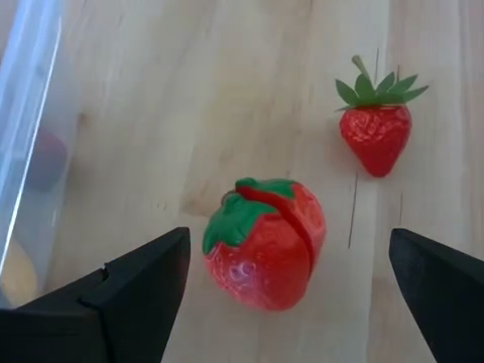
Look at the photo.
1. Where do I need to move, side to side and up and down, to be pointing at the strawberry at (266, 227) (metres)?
Left: 0.009 m, up: 0.007 m
